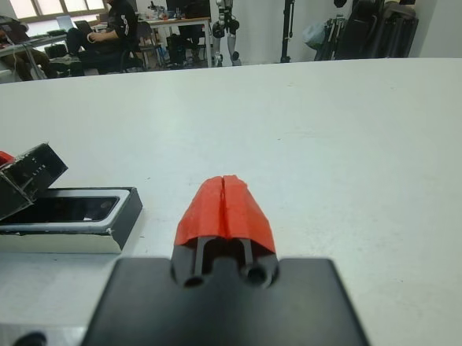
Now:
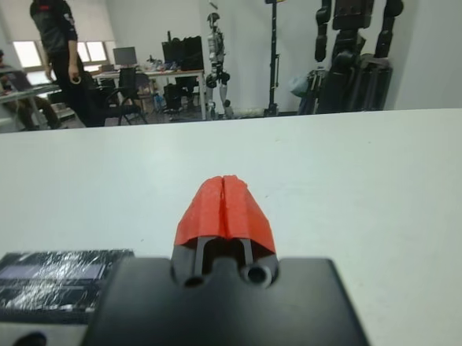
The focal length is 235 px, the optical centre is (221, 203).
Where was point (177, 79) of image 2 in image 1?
[181, 28]
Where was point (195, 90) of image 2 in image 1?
[201, 42]
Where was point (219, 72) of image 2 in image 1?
[228, 19]
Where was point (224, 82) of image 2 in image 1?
[233, 32]
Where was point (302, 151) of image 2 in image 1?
[316, 97]
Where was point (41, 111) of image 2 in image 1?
[39, 66]
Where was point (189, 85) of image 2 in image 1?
[194, 36]
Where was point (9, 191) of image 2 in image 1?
[11, 137]
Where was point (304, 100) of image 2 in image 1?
[319, 53]
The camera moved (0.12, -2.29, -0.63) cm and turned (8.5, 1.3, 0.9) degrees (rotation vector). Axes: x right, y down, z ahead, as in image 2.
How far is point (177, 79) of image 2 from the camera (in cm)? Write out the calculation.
In image 1: (181, 28)
Lens distortion: small
Without the rotation = (181, 28) rotated by (-8.5, -1.3, -0.9) degrees = (177, 77)
Shift in y = 77 - 79 = -2 px, too small to triangulate
Depth ≈ 297.6 cm
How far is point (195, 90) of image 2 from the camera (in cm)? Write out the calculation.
In image 1: (201, 42)
Lens distortion: small
Without the rotation = (201, 42) rotated by (-8.5, -1.3, -0.9) degrees = (195, 89)
Shift in y = 89 - 90 = -1 px, too small to triangulate
Depth ≈ 302.5 cm
